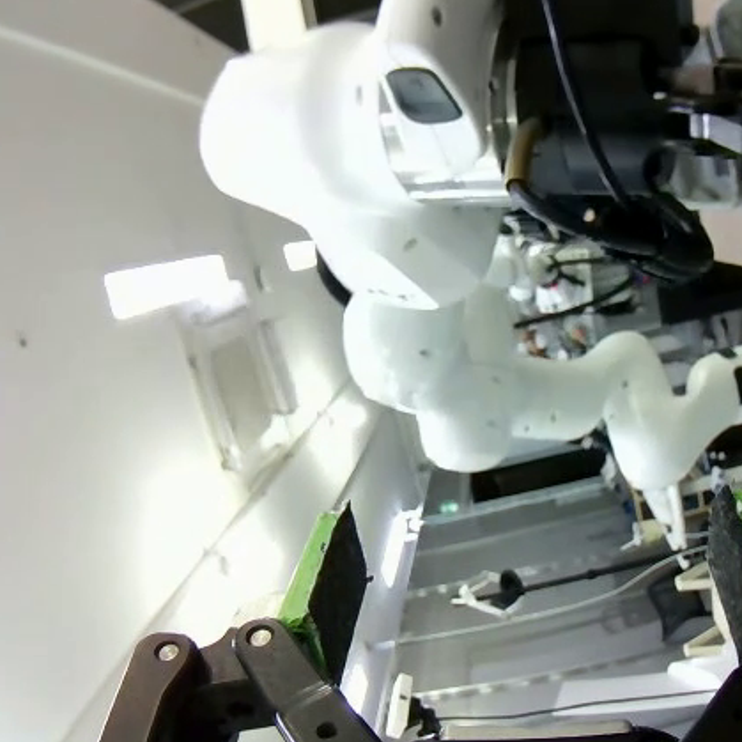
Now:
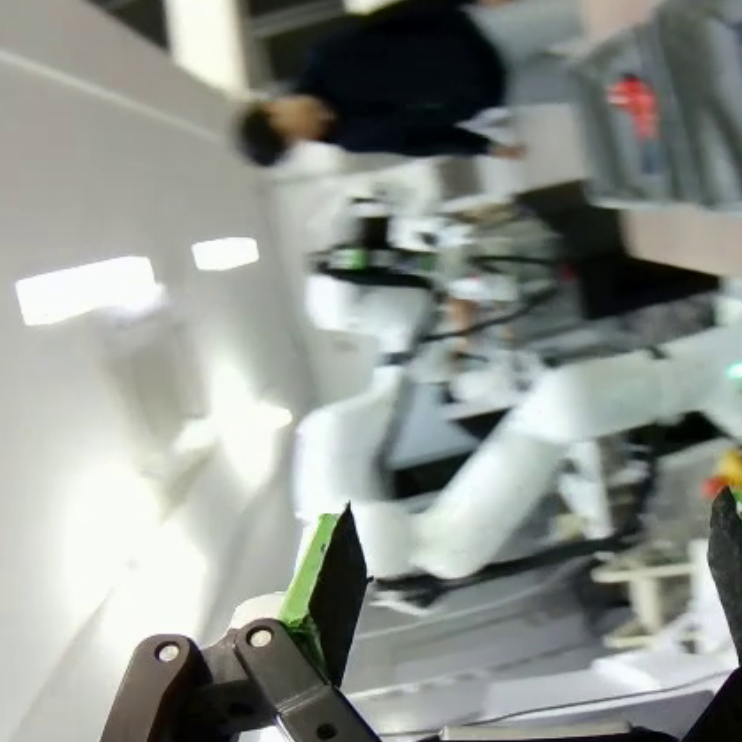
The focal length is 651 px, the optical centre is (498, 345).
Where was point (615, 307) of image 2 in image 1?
[697, 311]
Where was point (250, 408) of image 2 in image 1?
[331, 405]
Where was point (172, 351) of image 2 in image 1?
[255, 349]
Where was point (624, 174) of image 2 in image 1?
[697, 175]
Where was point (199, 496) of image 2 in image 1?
[279, 491]
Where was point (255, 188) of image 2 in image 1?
hidden
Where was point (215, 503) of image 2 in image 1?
[295, 499]
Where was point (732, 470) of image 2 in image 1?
out of view
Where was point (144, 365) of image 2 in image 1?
[227, 363]
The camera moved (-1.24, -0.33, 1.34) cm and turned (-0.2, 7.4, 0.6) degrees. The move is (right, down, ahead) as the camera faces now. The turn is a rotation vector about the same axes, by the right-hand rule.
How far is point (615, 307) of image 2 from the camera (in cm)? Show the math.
Same point in image 1: (697, 311)
Lens distortion: small
Corrected for the turn = (697, 311) rotated by (0.2, -7.4, -0.6) degrees = (608, 308)
Shift in x = 608 - 615 = -7 px, too small to triangulate
Depth ~ 208.8 cm
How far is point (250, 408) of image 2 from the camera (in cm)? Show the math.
Same point in image 1: (331, 405)
Lens distortion: too large to triangulate
Depth ~ 439.8 cm
